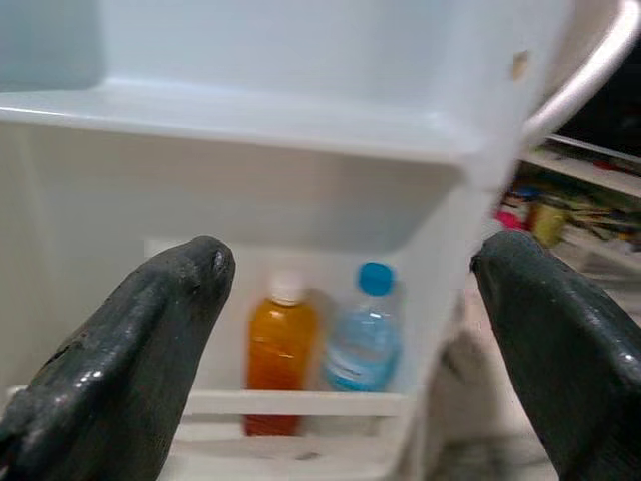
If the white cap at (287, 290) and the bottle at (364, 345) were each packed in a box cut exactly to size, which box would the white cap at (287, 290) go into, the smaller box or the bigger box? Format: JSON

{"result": "the smaller box"}

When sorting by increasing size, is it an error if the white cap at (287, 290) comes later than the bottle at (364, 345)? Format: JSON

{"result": "yes"}

